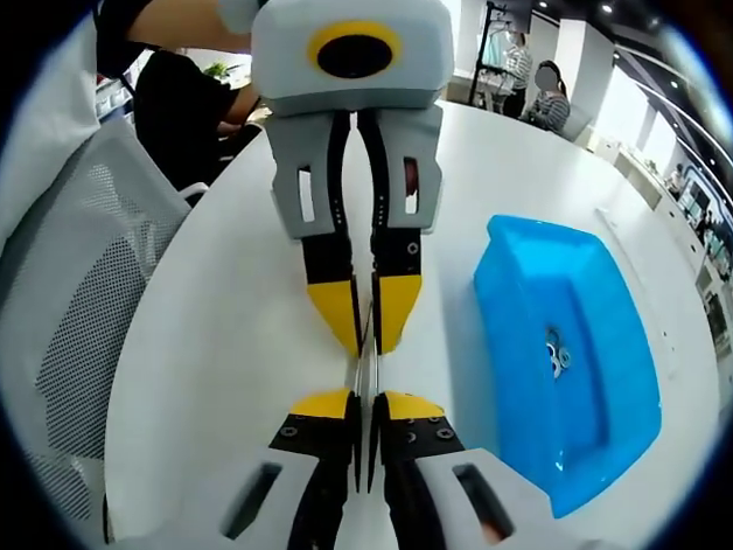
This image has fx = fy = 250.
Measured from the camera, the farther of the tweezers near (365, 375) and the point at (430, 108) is the tweezers near (365, 375).
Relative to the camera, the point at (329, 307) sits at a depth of 12 centimeters.
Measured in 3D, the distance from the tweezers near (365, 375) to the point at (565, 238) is 17 centimeters.
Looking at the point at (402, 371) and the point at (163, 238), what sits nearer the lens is the point at (402, 371).
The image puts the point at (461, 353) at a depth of 14 centimeters.
